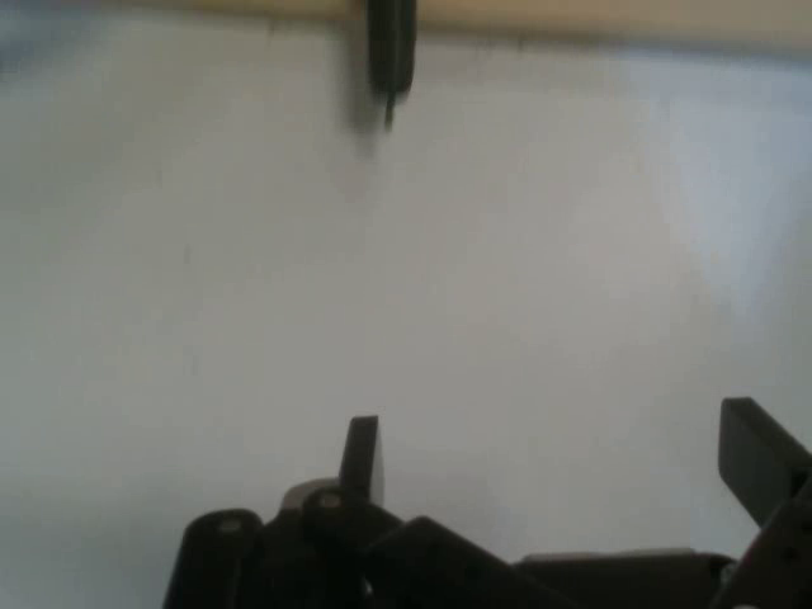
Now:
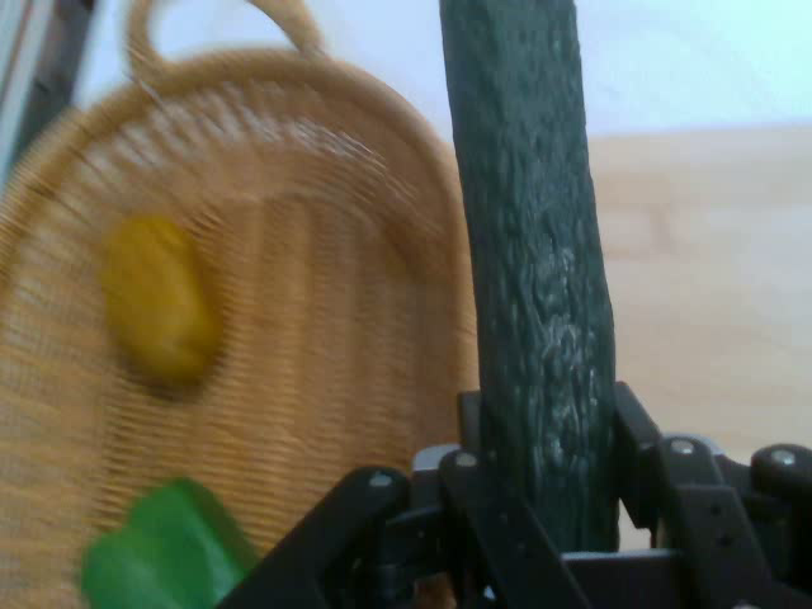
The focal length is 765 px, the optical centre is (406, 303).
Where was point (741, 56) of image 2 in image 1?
out of view
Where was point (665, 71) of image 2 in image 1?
out of view
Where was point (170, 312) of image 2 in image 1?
out of view
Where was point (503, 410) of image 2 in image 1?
moved
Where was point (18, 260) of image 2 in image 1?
out of view
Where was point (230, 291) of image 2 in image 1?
out of view
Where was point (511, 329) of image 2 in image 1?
out of view
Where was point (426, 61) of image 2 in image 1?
out of view
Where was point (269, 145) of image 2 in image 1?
out of view
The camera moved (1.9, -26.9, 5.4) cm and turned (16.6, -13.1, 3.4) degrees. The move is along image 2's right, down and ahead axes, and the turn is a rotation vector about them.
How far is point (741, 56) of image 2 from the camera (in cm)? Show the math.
Same point in image 1: out of view, so can't triangulate
Estimated depth ≈ 40.5 cm
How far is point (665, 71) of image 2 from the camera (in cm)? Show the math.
Same point in image 1: out of view, so can't triangulate
Estimated depth ≈ 41.2 cm
